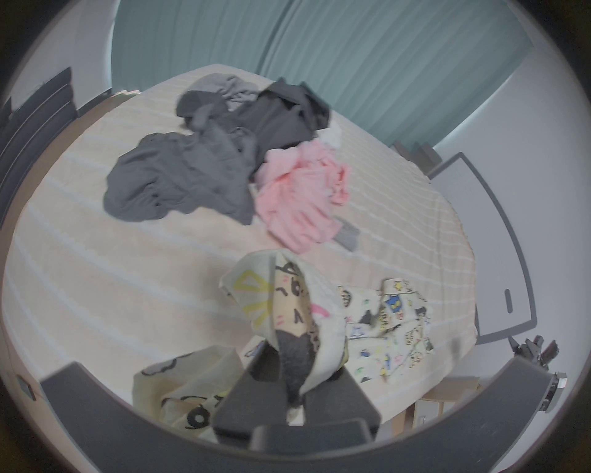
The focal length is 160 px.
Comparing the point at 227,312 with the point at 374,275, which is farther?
the point at 374,275

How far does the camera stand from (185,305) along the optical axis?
0.568ft

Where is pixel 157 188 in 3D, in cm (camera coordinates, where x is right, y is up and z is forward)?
(-20.3, 6.9, 18.3)

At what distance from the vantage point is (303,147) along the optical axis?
24.8cm

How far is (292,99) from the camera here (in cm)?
24.1

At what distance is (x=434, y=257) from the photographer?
561 millimetres

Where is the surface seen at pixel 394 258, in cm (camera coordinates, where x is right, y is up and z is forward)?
(28.3, -6.4, 40.9)

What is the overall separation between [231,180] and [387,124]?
160.5 cm

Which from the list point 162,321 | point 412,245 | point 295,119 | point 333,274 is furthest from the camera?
point 412,245

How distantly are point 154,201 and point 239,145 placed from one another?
164 mm

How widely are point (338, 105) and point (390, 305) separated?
1.46 m

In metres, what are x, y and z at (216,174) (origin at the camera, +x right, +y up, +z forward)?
(-0.119, 0.094, 0.217)

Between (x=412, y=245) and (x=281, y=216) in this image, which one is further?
(x=412, y=245)

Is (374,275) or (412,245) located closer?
(374,275)

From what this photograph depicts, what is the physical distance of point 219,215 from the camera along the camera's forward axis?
250 mm

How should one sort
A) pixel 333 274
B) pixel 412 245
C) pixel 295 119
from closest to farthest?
pixel 295 119 → pixel 333 274 → pixel 412 245

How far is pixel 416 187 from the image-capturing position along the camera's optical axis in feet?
2.73

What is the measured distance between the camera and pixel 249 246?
0.25m

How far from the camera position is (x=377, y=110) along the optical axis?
1.05 meters

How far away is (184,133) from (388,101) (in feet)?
4.98

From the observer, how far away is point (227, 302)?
200 mm

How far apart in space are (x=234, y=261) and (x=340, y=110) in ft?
4.87

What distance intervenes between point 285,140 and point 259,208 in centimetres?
12.8
